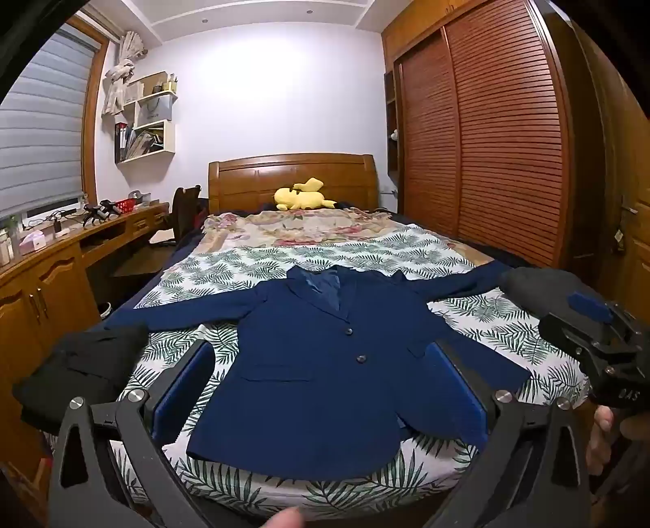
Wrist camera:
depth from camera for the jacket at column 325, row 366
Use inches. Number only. 16.1
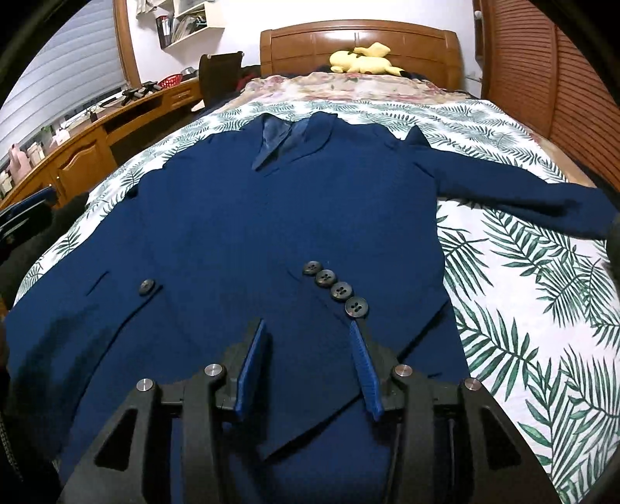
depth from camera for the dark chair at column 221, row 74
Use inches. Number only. 37.7
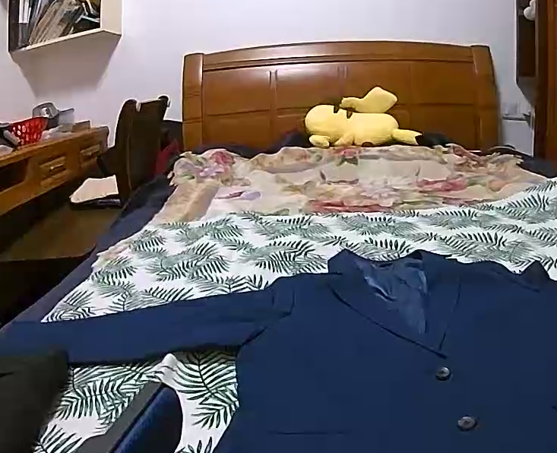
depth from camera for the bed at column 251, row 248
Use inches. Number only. 36.7
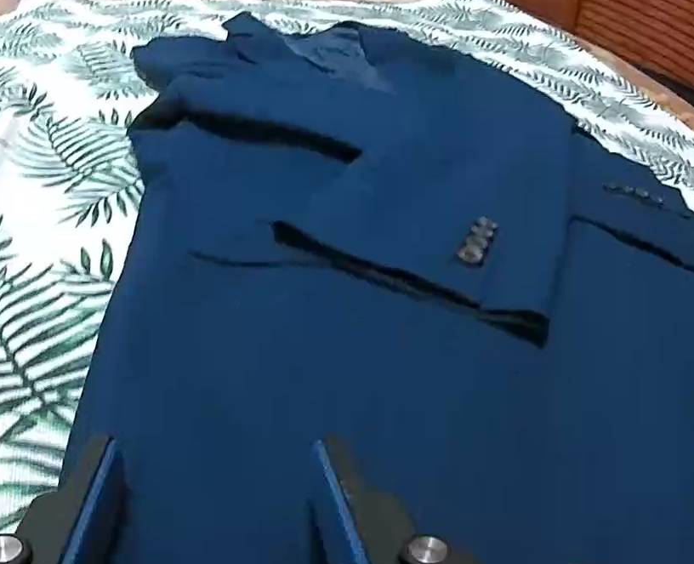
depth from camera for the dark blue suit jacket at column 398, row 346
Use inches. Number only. 7.8
